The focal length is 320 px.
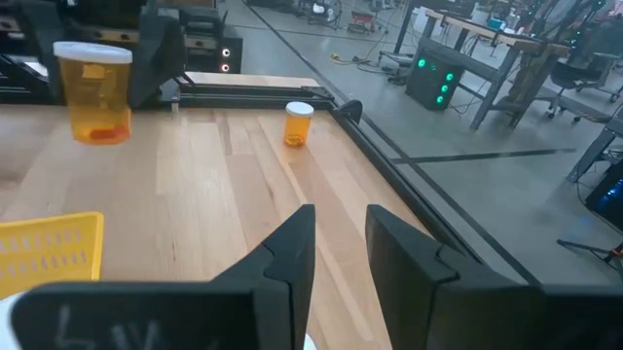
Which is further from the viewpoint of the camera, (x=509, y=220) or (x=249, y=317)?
(x=509, y=220)

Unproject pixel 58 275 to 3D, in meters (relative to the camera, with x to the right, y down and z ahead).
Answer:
(-0.220, 0.090, 0.275)

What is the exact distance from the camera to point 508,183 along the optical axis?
2.420 metres

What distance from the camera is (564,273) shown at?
1695 mm

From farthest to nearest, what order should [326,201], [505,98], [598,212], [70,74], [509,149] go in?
[505,98], [509,149], [598,212], [326,201], [70,74]

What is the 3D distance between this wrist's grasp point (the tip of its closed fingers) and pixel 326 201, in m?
0.322

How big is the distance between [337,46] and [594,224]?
3.762 m

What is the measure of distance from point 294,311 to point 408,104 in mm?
3614

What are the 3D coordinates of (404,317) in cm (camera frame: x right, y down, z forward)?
(2.2, 3.4, 7.5)

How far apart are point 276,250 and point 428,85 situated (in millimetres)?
3736

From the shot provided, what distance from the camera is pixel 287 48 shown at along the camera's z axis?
4064mm

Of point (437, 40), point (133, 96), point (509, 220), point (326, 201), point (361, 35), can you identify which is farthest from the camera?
point (361, 35)

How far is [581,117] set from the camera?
13.088 feet

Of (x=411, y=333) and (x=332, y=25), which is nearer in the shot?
(x=411, y=333)

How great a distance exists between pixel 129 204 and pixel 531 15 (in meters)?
3.906

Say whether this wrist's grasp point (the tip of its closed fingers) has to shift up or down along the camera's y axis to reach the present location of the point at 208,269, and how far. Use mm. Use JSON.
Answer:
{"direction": "down", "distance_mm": 77}

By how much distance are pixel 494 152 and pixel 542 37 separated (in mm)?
1344

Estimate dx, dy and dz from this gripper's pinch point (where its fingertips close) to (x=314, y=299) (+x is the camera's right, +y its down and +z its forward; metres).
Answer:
(-0.006, 0.104, 0.196)

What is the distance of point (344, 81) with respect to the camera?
12.066ft

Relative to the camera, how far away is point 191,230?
34.6cm

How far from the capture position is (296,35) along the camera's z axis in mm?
4813

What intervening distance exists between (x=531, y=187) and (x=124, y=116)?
2.878m

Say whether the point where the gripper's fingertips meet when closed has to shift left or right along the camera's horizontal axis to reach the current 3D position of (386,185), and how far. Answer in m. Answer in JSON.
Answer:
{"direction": "right", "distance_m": 0.108}

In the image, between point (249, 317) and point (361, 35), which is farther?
point (361, 35)

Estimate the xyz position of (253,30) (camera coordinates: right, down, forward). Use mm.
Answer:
(-795, -2007, 4421)

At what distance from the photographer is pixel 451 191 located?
7.143 ft

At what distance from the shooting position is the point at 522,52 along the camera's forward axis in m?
3.076
